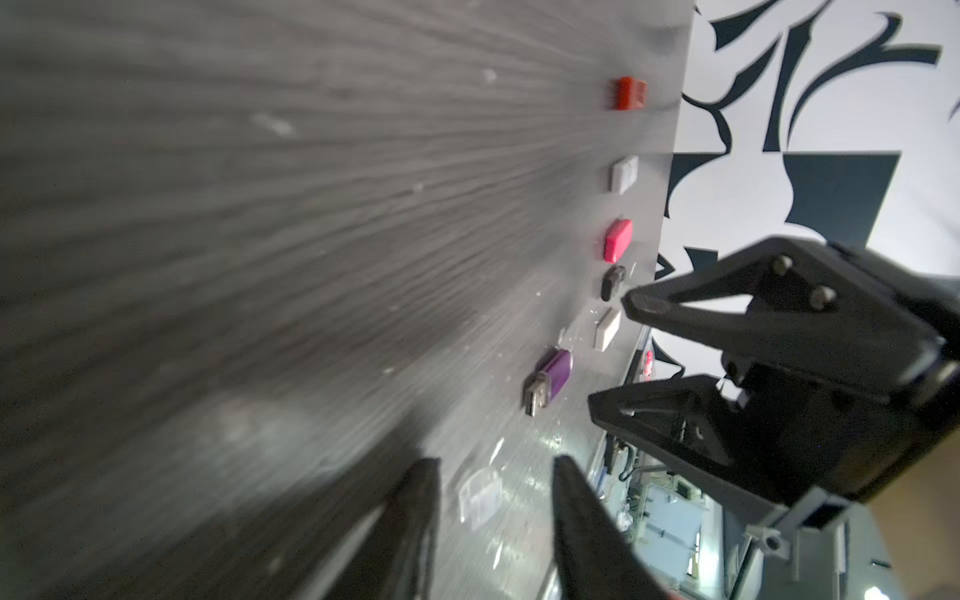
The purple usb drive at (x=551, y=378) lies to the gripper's right.
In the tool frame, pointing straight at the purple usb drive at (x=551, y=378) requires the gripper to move down.
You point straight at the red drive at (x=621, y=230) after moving 0.100 m to the right and 0.011 m up.
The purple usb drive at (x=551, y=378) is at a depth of 0.162 m.
